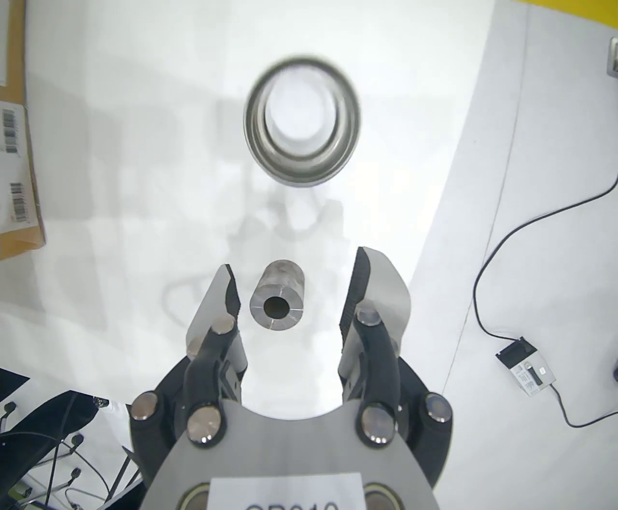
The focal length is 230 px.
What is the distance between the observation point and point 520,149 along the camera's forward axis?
2.091 ft

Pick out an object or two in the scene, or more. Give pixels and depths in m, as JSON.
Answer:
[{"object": "small metal socket", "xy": [278, 302], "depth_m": 0.168}, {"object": "larger metal cylinder", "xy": [302, 120], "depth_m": 0.166}]

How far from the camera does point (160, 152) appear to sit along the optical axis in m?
0.179

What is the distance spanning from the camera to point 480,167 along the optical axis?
657mm

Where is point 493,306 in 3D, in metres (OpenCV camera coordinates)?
(0.685, 0.179, 0.793)

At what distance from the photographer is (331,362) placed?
24.0cm

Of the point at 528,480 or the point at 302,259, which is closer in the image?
the point at 302,259

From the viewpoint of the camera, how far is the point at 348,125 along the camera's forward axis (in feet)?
0.531

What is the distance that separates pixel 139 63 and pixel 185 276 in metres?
0.170

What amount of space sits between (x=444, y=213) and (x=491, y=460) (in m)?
1.339

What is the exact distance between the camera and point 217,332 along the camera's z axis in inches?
3.27

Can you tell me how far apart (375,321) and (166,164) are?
19.1 cm

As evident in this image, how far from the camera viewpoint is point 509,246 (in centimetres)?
72.6

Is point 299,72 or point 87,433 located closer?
point 299,72

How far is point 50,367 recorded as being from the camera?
271 millimetres

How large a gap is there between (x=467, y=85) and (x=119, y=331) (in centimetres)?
38.0

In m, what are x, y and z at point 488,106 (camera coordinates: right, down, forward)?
(0.532, -0.423, 0.605)
